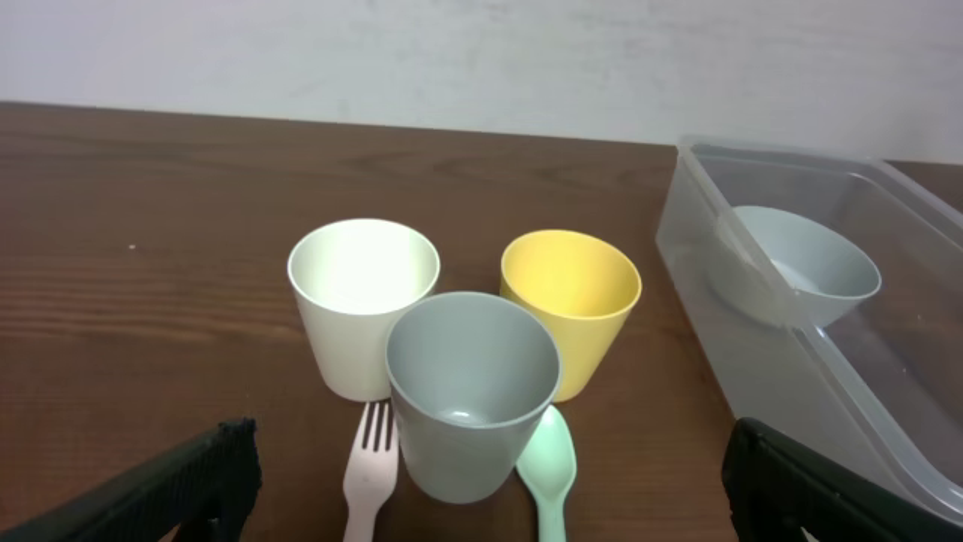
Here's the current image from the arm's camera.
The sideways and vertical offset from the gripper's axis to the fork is six centimetres to the left and thirteen centimetres down.
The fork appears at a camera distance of twenty-five centimetres.
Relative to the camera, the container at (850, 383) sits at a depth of twenty-one centimetres.
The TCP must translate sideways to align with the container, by sixteen centimetres to the right.
